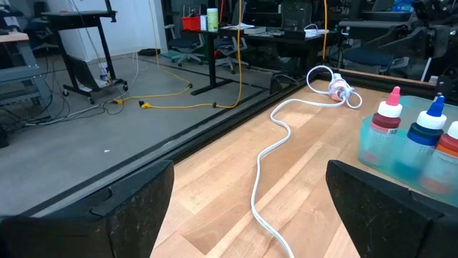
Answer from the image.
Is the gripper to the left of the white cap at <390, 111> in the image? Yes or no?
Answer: Yes
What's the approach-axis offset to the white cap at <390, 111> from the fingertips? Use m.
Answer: Roughly 0.212m.
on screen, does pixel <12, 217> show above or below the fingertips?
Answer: Below.
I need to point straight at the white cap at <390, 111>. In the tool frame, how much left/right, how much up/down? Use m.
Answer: Right by 0.209m / down by 0.026m.
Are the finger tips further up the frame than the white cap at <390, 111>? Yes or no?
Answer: No.
